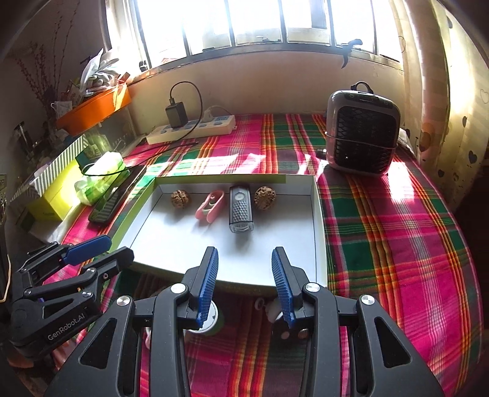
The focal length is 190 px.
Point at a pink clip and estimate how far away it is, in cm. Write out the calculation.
Location: (209, 210)
Edge pixels: (203, 219), (223, 191)
Size in pixels = √((223 − 203)² + (219 − 191)²) = 34 px
Actual size ≈ 4.6 cm
Depth = focal length × actual size ÷ size in pixels = 190 × 4.6 ÷ 34 = 25.7 cm
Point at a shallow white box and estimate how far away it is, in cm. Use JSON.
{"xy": [168, 242], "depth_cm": 22.7}
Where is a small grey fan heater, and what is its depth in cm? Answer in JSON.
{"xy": [362, 122], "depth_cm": 20.4}
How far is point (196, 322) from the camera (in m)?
0.065
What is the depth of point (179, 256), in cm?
21.0
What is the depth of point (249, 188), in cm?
25.1
